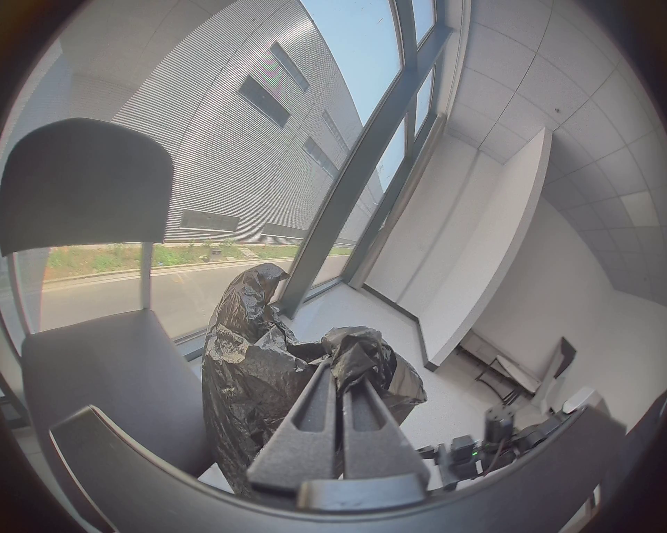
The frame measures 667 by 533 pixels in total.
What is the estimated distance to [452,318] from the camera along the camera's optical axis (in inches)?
65.00

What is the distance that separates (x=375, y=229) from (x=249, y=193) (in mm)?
2143

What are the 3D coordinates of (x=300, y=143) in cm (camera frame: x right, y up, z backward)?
(-14.7, 54.3, -68.7)

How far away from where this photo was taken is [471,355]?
86.63 inches

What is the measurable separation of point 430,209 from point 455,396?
2.49 meters

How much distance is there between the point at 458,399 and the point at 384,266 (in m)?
2.06

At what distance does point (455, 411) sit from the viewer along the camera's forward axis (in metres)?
1.07

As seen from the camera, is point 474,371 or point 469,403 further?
point 474,371

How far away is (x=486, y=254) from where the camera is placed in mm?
1622

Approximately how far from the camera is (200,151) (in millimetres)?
374

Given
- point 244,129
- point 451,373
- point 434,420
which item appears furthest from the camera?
point 451,373

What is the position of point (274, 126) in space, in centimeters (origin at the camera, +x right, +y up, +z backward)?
(-21.5, 51.1, -53.1)

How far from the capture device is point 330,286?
2258 mm

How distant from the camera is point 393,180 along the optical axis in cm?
237.1

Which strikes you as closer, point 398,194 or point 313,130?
point 313,130

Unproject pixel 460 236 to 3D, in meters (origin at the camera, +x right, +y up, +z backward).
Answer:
(1.947, 0.469, -2.387)

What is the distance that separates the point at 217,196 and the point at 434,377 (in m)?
2.14

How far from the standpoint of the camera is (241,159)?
0.51m

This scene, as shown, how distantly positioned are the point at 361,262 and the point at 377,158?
175.2 centimetres

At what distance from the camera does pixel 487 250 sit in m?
1.62

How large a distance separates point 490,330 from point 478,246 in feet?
4.41

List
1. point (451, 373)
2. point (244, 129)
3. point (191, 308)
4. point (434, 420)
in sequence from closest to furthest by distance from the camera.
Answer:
1. point (244, 129)
2. point (191, 308)
3. point (434, 420)
4. point (451, 373)

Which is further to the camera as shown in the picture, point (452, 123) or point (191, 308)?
point (452, 123)
